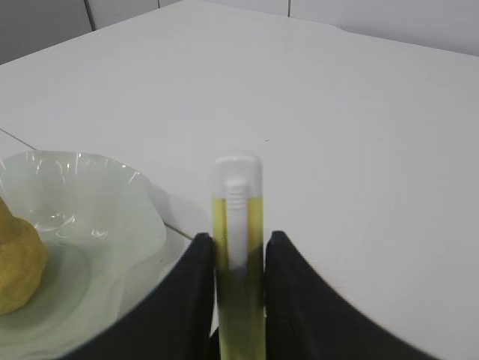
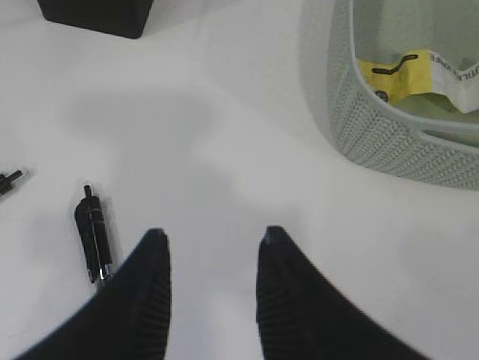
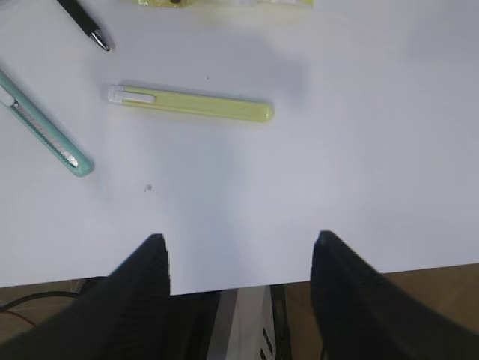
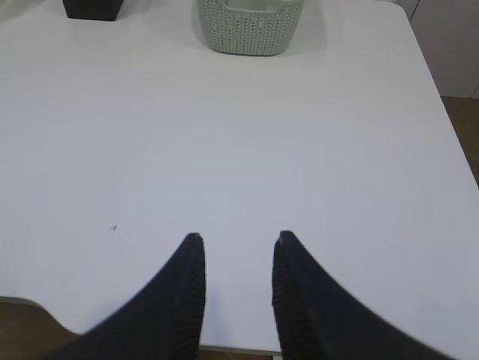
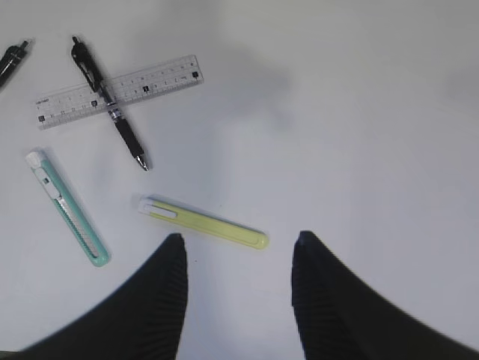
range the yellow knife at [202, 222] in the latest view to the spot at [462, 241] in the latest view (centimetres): 25.0
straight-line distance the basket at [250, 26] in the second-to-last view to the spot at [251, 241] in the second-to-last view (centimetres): 29.1
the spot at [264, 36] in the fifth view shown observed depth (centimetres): 36.0
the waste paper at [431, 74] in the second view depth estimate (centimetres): 31.0
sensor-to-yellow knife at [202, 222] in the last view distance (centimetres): 35.2
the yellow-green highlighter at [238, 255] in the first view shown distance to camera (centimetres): 10.8
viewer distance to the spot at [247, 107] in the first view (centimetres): 50.8
